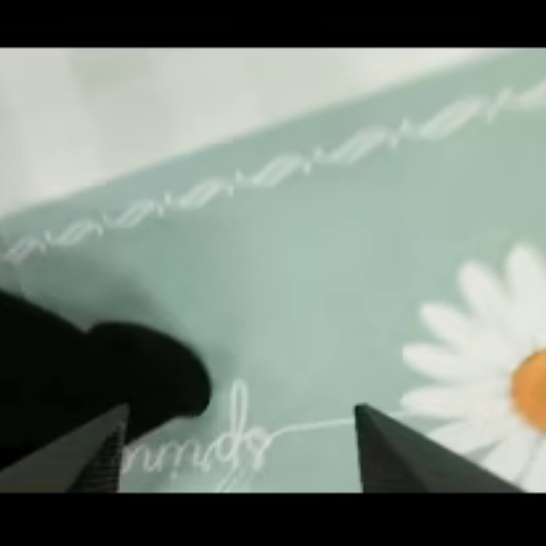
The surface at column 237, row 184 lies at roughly 26.2 cm from the camera.
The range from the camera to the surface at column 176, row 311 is 28.5 cm.
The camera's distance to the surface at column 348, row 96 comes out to 24.2 cm.
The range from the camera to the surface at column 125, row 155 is 27.5 cm.
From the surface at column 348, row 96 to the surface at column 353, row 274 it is 7.0 cm.
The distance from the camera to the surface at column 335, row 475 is 27.8 cm.
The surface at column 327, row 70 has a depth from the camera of 24.2 cm.
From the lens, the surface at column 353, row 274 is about 25.4 cm away.
